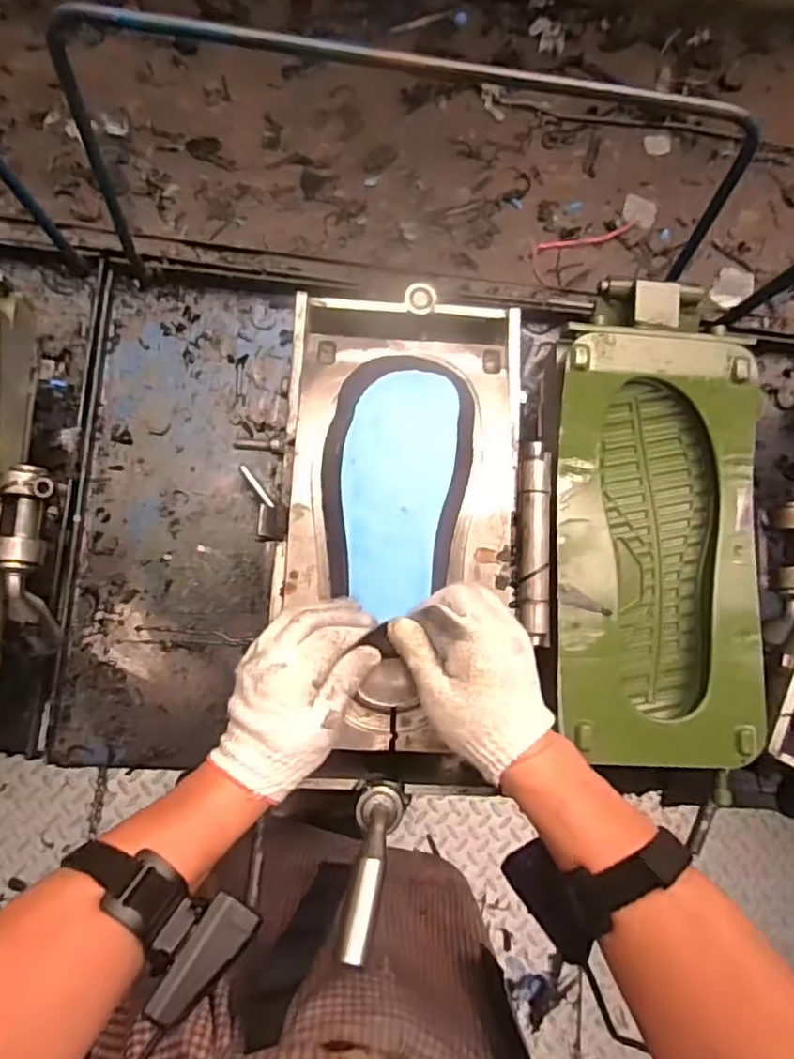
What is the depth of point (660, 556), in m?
0.523
